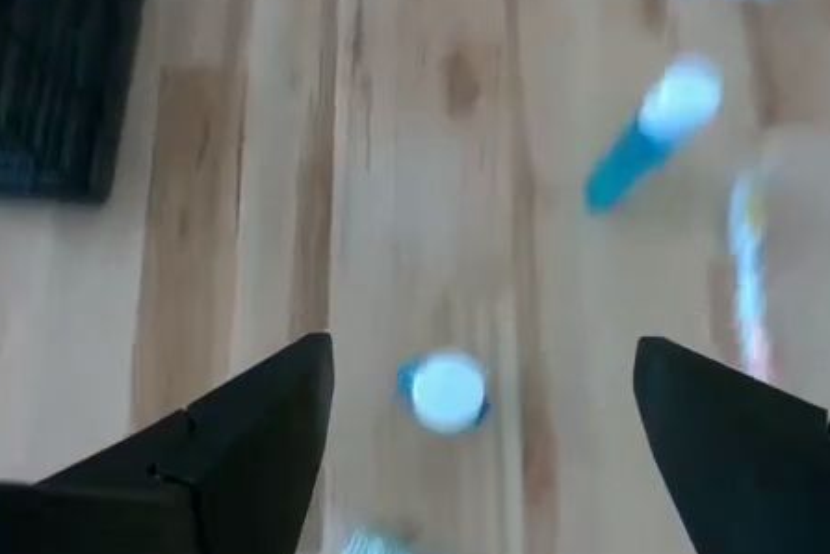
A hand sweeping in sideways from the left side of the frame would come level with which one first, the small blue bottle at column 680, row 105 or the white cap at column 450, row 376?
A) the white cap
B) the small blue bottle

A

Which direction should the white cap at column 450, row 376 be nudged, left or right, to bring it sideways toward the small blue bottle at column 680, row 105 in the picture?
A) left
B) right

B

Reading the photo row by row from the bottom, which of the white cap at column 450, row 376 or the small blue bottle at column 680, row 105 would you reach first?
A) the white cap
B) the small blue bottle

A

